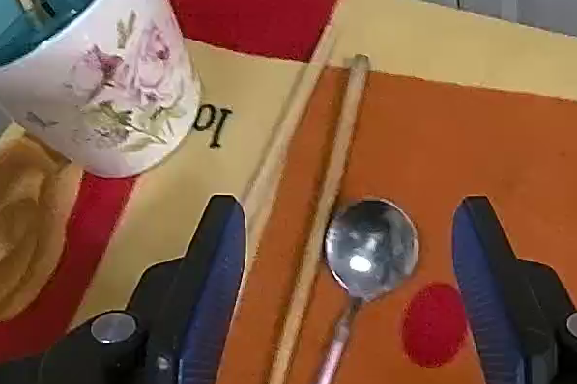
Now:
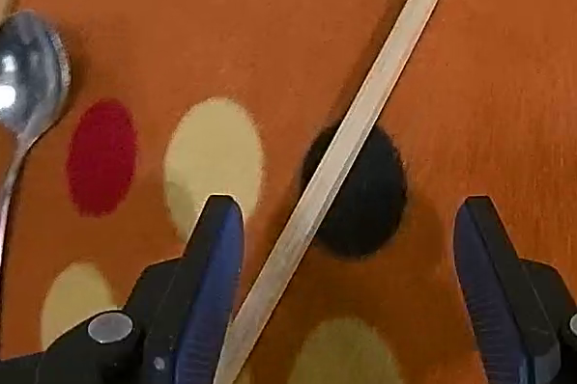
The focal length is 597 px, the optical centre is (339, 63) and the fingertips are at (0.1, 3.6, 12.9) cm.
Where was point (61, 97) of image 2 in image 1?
[408, 276]
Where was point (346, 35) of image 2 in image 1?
out of view
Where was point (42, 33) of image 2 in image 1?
[402, 224]
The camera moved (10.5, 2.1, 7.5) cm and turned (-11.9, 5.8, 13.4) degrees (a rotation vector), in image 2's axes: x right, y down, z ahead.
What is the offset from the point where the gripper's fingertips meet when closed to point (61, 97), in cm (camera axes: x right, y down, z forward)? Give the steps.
Match in image 1: (408, 276)
Lens distortion: too large to triangulate
Depth ≈ 17.5 cm
Right of the camera ≈ -8.9 cm
Down from the camera ≈ 1.1 cm
Offset = (right, down, depth) − fingertips = (-8.9, 1.1, 17.5) − (0.1, 3.6, 12.9) = (-9.0, -2.5, 4.6) cm
Would the fingertips close on that exact spot? no
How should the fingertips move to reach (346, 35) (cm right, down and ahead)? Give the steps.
Match in image 1: out of view, so can't triangulate
Depth ≈ 16.3 cm
Right of the camera = (x − centre x) × depth / focal length = (346 − 339) × 16.3 / 597 = 0.2 cm
Down from the camera = (y − centre y) × depth / focal length = (35 − 63) × 16.3 / 597 = -0.8 cm
Offset = (right, down, depth) − fingertips = (0.2, -0.8, 16.3) − (0.1, 3.6, 12.9) = (0.1, -4.4, 3.4) cm
Would the fingertips close on that exact spot? no
